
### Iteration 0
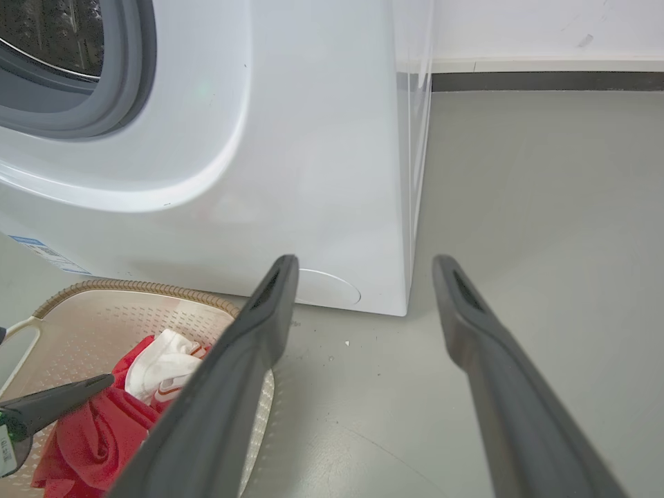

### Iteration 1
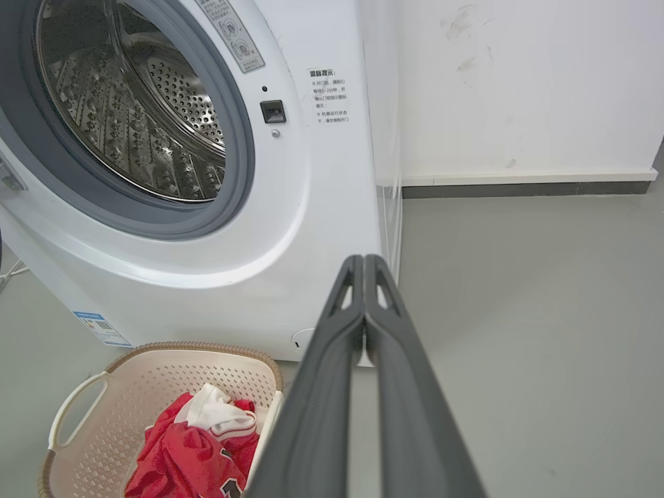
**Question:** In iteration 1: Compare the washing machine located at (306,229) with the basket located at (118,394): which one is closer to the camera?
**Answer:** The washing machine is nearer the lens.

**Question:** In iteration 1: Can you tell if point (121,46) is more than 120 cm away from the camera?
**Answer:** nope

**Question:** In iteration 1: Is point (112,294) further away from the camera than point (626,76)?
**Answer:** nope

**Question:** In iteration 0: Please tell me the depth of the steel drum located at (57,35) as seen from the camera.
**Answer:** Around 40.1 cm.

